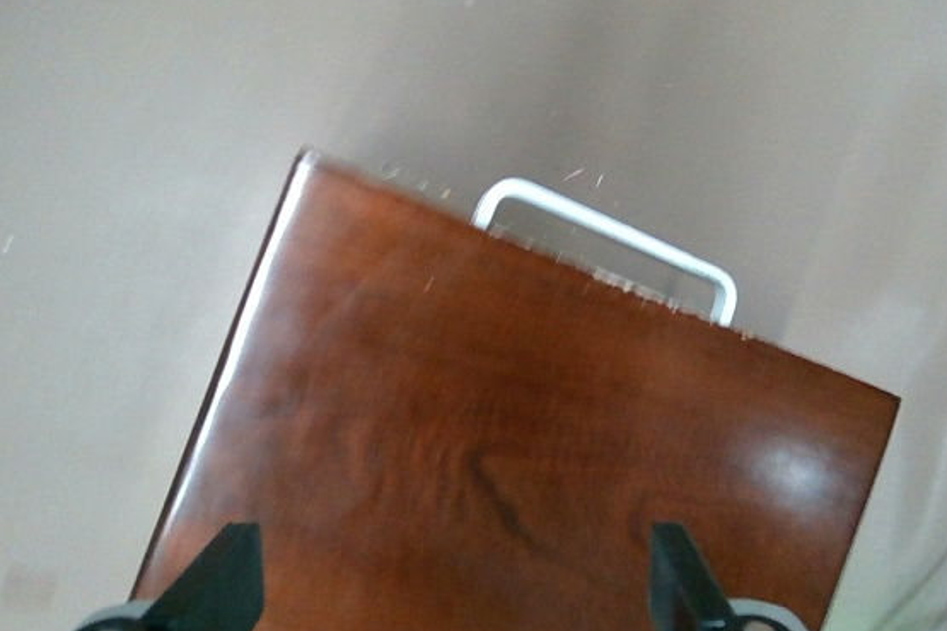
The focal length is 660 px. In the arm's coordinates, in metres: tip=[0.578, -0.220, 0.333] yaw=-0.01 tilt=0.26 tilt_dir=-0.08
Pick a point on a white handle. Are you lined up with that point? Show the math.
White handle: pixel (519, 190)
Spot straight below the gripper: (398, 413)
Error right in the picture ≈ 0.120 m
Error up in the picture ≈ 0.109 m
Picture right, in the arm's axes = (cos(yaw), sin(yaw)) = (cos(-0.01), sin(-0.01)) = (1.000, -0.010)
Picture up, in the arm's axes = (-sin(yaw), cos(yaw)) = (0.010, 1.000)
Move = error right × picture right + error up × picture up = 0.120 × (1.000, -0.010) + 0.109 × (0.010, 1.000) = (0.121, 0.108) m
Target = tip + move = (0.578, -0.220) + (0.121, 0.108) = (0.699, -0.112) m
Length of the move = √(0.121² + 0.108²) = 0.162 m
Lined up (within 0.02 m)? 0.162 ≥ 0.02, so no
